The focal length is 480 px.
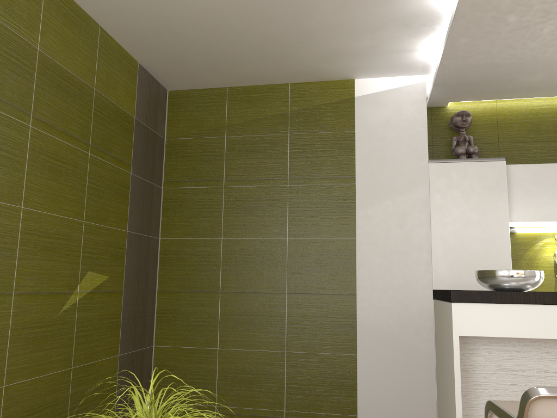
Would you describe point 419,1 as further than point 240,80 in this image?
No

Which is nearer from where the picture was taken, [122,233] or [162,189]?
[122,233]

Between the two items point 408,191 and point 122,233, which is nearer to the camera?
point 122,233

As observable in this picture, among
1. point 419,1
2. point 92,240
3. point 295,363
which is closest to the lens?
point 419,1

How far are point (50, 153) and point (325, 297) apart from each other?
2.08 m

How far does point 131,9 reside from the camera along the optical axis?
2.88m

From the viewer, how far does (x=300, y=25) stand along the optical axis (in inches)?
119

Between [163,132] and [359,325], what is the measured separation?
2.19 m

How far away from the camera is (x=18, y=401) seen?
91.3 inches

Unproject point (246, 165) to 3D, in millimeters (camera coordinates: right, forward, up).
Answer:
(-258, 3847, 345)

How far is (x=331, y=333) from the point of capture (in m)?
3.52

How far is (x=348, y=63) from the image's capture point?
353 cm

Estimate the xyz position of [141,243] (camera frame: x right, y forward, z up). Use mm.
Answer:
(-1018, 3574, -252)

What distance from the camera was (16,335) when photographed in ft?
7.58

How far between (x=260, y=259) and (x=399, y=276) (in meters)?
1.04

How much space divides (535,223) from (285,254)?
6.20 feet

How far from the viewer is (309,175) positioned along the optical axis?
3.74m

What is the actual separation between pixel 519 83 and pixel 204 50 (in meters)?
2.33

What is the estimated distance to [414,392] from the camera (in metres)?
3.35

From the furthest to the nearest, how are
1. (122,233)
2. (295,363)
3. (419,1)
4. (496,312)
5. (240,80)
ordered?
(240,80), (295,363), (122,233), (419,1), (496,312)

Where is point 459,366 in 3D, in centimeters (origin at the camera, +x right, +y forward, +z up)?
(79, 209, -68)

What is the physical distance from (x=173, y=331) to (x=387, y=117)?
234 centimetres

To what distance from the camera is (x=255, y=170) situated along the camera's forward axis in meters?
3.83
